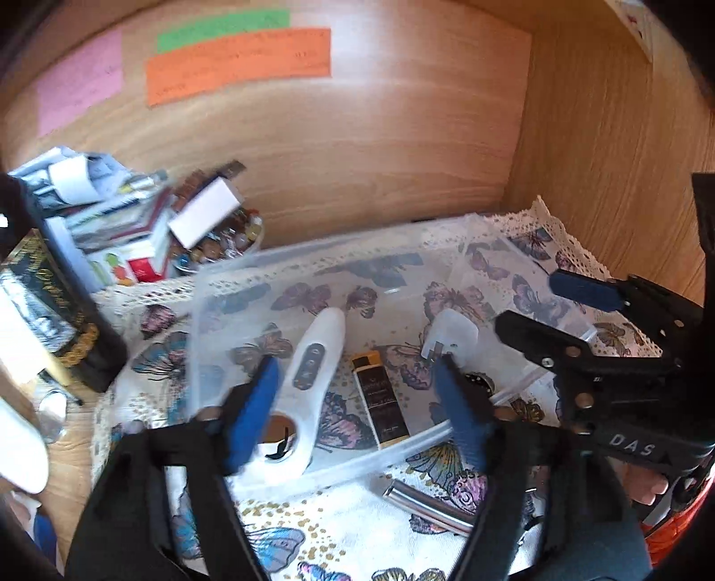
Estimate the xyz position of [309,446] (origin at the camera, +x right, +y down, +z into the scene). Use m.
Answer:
(-0.027, 0.089, 0.134)

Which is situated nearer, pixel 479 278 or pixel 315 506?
pixel 315 506

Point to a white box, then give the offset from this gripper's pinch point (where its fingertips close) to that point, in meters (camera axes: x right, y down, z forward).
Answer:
[206,214], offset (-0.143, -0.105, 0.095)

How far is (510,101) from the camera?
30.0 centimetres

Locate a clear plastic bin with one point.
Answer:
(214, 285)

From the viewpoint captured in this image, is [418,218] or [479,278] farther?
[418,218]

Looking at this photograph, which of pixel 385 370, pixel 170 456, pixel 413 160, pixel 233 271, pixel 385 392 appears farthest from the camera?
pixel 413 160

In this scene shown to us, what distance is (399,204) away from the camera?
378 mm

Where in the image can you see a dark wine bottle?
[58,308]

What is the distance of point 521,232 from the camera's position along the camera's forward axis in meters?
0.35

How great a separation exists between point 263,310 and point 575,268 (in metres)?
0.41

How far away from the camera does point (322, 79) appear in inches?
9.25

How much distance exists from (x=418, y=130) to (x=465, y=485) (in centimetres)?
38.0

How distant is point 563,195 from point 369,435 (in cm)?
40.3

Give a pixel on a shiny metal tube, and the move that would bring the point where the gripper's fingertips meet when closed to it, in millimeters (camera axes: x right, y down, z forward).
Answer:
[429, 505], offset (44, 98, -7)

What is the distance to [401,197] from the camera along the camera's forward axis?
1.223 feet

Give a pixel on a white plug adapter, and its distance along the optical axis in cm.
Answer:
(451,332), 19.1 cm

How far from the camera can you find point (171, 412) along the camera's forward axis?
160 mm

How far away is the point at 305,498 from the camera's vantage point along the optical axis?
0.428ft

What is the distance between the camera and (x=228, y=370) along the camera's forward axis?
0.639 feet

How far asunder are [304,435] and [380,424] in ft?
0.17

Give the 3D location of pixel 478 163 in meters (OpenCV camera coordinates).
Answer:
(0.190, -0.196, 0.369)
